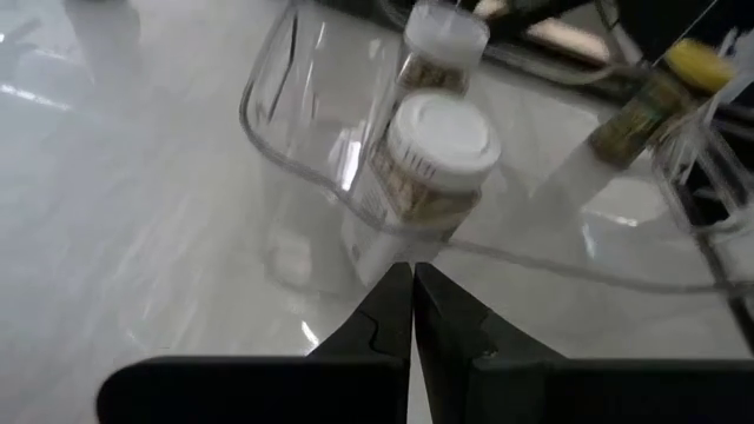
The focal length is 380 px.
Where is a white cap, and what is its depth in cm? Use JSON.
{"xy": [443, 146], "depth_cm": 14.2}
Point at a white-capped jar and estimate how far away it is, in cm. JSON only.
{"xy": [428, 169], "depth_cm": 14.1}
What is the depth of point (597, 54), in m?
0.47
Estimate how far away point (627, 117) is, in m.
0.33
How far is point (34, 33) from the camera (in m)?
0.27
